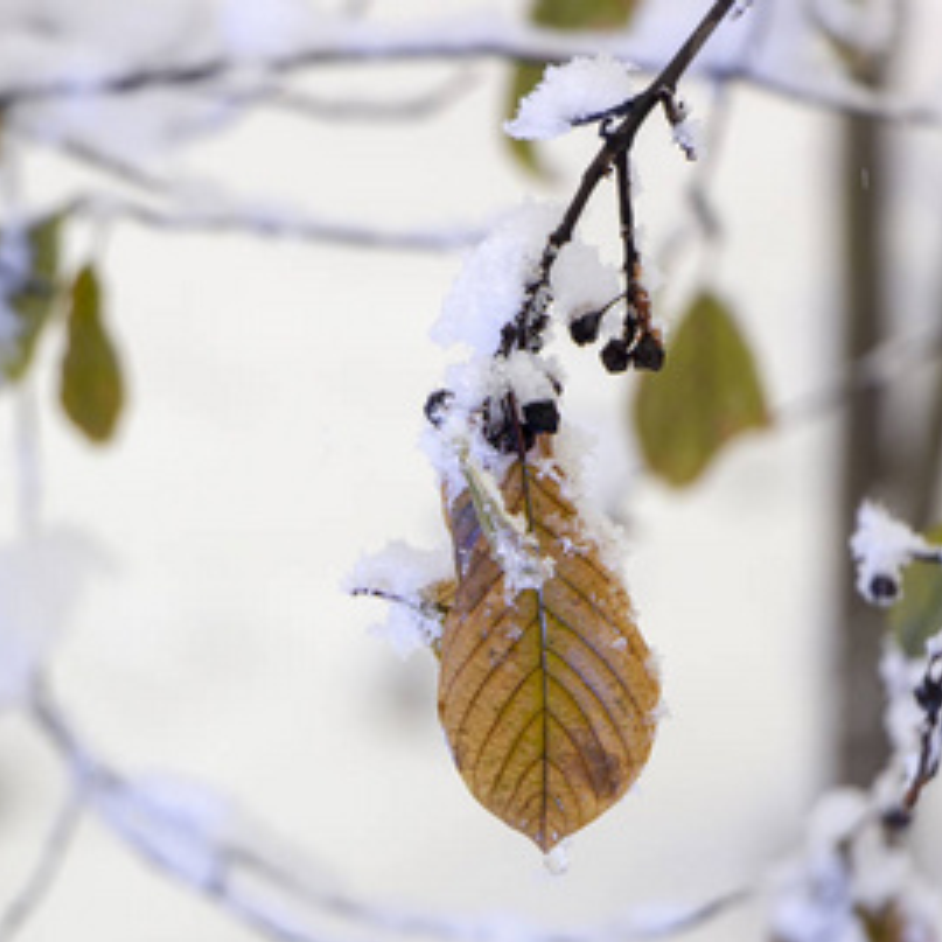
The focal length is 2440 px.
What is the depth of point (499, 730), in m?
0.322
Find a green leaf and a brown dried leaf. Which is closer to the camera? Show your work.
Green leaf: pixel (698, 393), depth ~ 54.9 cm
Brown dried leaf: pixel (544, 667), depth ~ 31.9 cm
Compare the depths: 31.9 < 54.9
Closer: brown dried leaf
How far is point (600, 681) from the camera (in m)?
0.320
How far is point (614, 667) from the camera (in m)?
0.319
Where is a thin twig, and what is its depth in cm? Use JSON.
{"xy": [281, 225], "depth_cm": 52.2}
